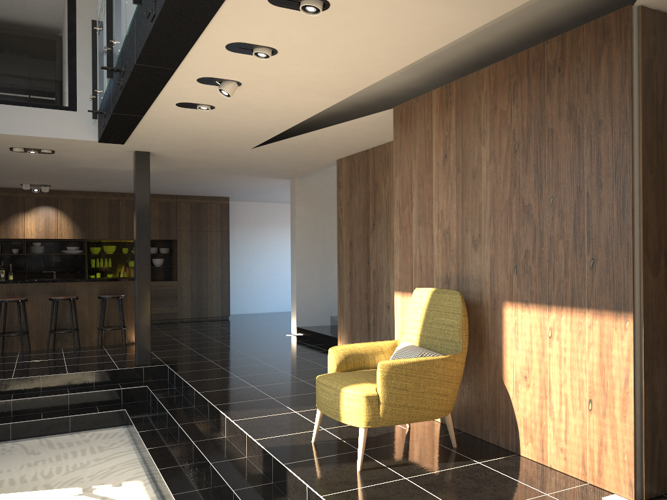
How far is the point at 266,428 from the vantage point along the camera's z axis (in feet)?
14.9

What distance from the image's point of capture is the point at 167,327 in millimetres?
11170

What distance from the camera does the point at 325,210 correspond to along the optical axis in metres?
10.0

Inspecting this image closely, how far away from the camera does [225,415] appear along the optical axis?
16.1ft

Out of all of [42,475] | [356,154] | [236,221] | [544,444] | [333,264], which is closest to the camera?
[544,444]

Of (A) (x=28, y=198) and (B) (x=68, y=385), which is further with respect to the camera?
(A) (x=28, y=198)

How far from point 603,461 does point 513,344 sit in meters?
0.90

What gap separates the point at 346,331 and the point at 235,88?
4.15 meters

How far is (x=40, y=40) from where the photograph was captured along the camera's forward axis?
86.4 ft

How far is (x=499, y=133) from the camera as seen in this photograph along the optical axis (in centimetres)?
402

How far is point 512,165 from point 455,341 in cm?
126

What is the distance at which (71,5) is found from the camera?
6.59m

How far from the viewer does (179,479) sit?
4.43 meters

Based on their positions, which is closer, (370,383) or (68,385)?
(370,383)

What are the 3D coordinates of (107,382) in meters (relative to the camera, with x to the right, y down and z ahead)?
(-2.72, 1.50, 6.95)

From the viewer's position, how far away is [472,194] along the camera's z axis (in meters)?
4.27

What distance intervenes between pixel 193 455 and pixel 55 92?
26.8 metres

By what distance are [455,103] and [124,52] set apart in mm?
2608

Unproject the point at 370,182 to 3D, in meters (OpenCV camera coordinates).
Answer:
(0.47, -0.94, 7.19)

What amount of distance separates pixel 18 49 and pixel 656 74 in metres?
29.7

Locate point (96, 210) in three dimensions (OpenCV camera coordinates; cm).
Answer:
(-474, -95, 1157)

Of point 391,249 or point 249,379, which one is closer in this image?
point 249,379

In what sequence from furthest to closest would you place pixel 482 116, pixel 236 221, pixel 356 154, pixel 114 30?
pixel 236 221, pixel 356 154, pixel 114 30, pixel 482 116
